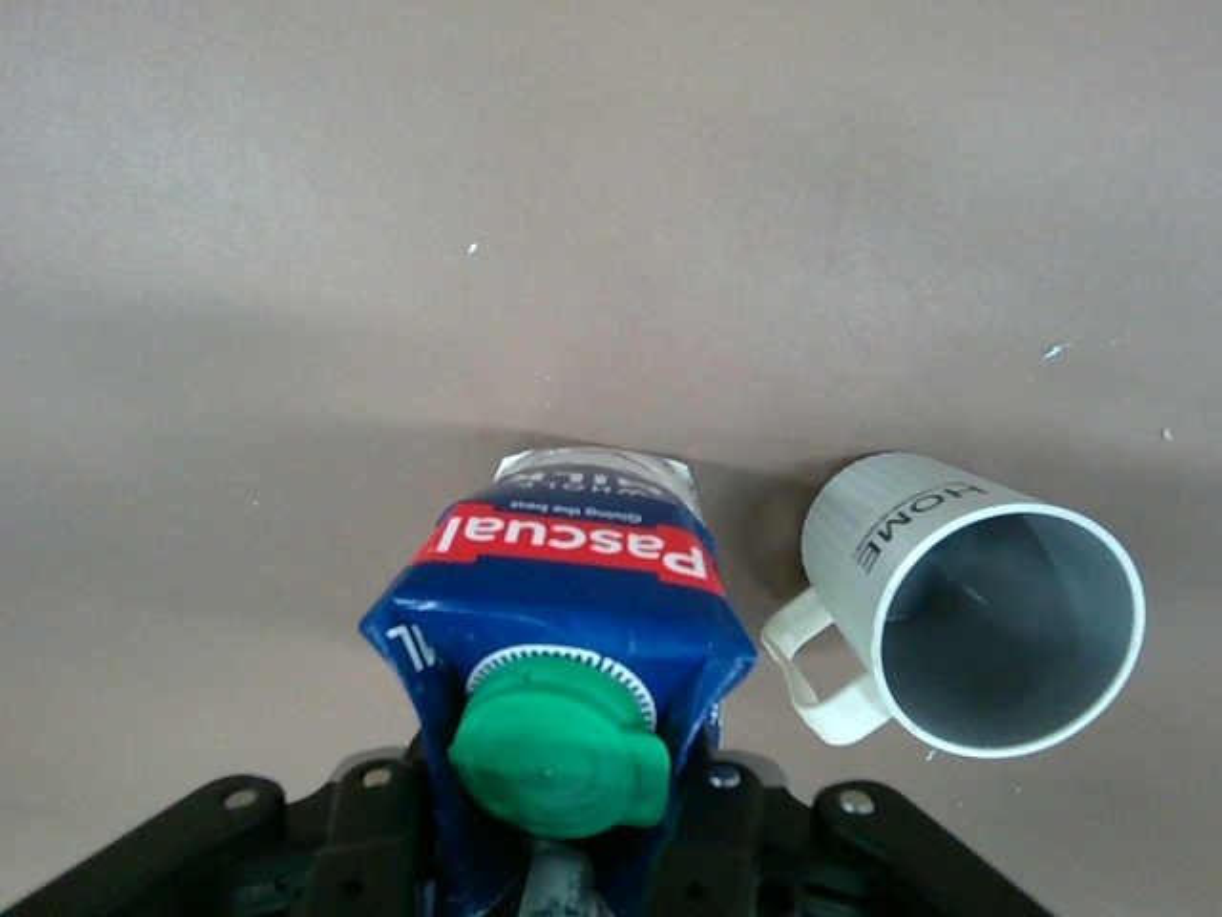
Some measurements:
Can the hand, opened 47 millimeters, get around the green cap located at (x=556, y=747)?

Yep.

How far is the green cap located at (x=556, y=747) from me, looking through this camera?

Close to 0.110 meters.

